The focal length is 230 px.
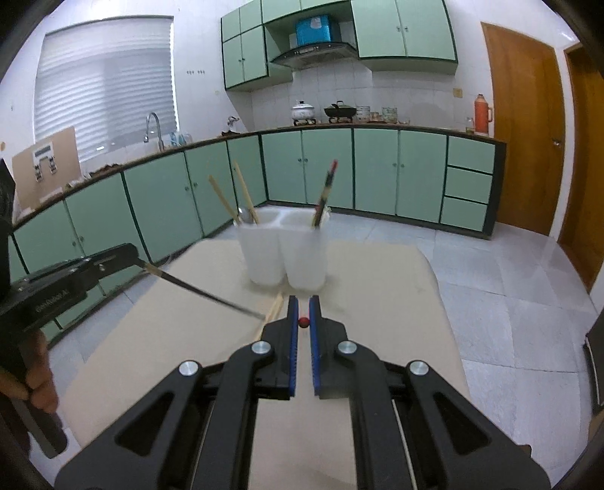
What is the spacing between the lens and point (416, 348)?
0.864 feet

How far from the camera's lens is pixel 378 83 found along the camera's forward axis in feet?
5.577

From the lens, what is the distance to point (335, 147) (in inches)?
68.71

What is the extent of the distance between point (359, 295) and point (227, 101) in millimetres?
2656

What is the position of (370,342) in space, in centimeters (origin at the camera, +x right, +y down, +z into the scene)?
(9.1, 13.0, 28.6)

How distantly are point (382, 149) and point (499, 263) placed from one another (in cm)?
119.5

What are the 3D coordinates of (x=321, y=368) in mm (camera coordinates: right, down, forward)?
(6, 43, 74)

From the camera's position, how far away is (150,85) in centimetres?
135.0

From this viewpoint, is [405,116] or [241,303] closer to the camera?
[241,303]

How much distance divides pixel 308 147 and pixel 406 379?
2.009 metres

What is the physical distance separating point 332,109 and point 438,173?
3.456 ft

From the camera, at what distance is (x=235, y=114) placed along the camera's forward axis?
230.8cm

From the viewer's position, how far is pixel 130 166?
3.573ft

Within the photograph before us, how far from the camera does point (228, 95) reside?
84.26 inches

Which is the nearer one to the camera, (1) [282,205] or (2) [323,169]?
(2) [323,169]

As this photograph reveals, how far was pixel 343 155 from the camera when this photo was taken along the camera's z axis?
5.716 feet

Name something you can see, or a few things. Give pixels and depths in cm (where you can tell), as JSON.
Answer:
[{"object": "dark chopstick", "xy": [204, 292]}, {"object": "worktop", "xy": [396, 302], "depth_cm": 34.7}]

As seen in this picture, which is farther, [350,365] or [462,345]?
[462,345]
